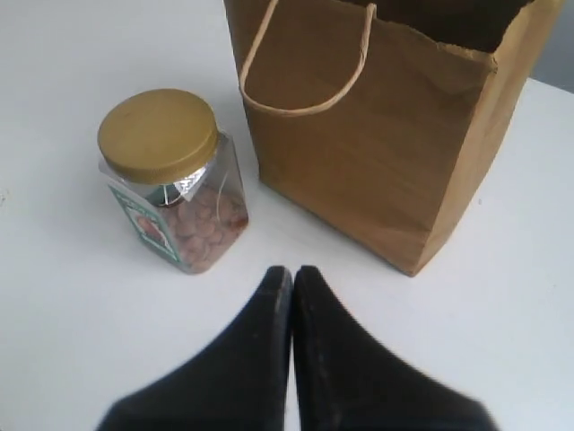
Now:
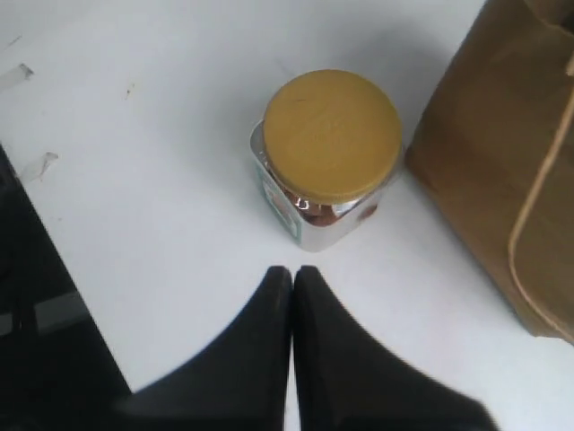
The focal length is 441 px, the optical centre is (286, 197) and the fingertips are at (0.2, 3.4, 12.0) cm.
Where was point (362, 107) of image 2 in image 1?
[178, 104]
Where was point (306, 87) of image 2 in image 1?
[129, 106]
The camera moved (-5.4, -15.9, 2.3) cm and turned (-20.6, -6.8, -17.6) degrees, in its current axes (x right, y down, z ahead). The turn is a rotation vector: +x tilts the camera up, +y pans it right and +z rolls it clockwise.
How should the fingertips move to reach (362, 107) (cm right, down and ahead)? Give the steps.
In image 1: (178, 104)
Lens distortion: small
Corrected for the turn = (178, 104) rotated by (20.6, 6.8, 17.6) degrees = (283, -104)
Disparity in y = -104 - 107 = -211 px
Pixels from centre = -104 - 197 = -301 px
Depth = (focal length · move down - pixels from centre · move ahead) / disparity = (441 · (-15.9) - (-301) · 2.3) / (-211) = (-7011.9 - (-692.3)) / (-211) = -6319.6 / (-211) = 30.0 cm
Right of the camera = (x - centre x) · depth / focal length = (362 - 286) · 30.0 / 441 = 5.2 cm
Down from the camera = (y - centre y) · depth / focal length = (107 - 197) · 30.0 / 441 = -6.1 cm
Offset = (right, down, depth) - fingertips = (5.2, -6.1, 30.0) - (0.2, 3.4, 12.0) = (5.0, -9.5, 18.0) cm
Is that point where the fingertips would close? no
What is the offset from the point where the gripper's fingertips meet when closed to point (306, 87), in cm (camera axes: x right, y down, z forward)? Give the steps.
In image 1: (129, 106)
Lens distortion: small
Corrected for the turn = (129, 106) rotated by (20.6, 6.8, 17.6) degrees = (229, -117)
Disparity in y = -117 - 87 = -204 px
Pixels from centre = -117 - 197 = -314 px
Depth = (focal length · move down - pixels from centre · move ahead) / disparity = (441 · (-15.9) - (-314) · 2.3) / (-204) = (-7011.9 - (-722.2)) / (-204) = -6289.7 / (-204) = 30.8 cm
Right of the camera = (x - centre x) · depth / focal length = (306 - 286) · 30.8 / 441 = 1.4 cm
Down from the camera = (y - centre y) · depth / focal length = (87 - 197) · 30.8 / 441 = -7.7 cm
Offset = (right, down, depth) - fingertips = (1.4, -7.7, 30.8) - (0.2, 3.4, 12.0) = (1.2, -11.1, 18.8) cm
Is that point where the fingertips would close? no
